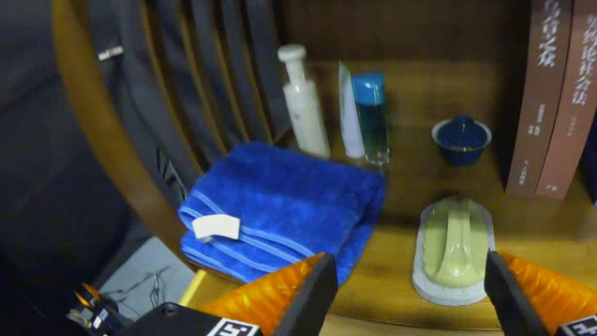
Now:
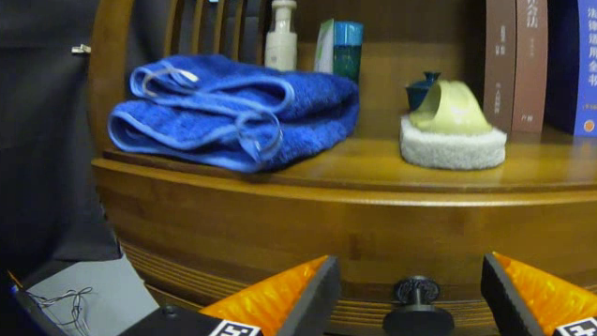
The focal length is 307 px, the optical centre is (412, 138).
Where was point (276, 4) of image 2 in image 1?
[284, 57]
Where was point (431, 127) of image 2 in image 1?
[434, 277]
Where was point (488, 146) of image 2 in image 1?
[476, 296]
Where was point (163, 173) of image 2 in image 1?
hidden
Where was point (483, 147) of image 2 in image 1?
[471, 297]
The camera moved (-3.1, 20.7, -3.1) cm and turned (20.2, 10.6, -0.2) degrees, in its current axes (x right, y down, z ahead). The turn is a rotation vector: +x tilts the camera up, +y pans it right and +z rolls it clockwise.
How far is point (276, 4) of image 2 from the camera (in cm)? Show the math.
Match in image 1: (284, 57)
Lens distortion: too large to triangulate
Depth by eye ≈ 34.4 cm
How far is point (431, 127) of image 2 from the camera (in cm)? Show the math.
Match in image 1: (434, 277)
Lens distortion: too large to triangulate
Depth by eye ≈ 19.8 cm
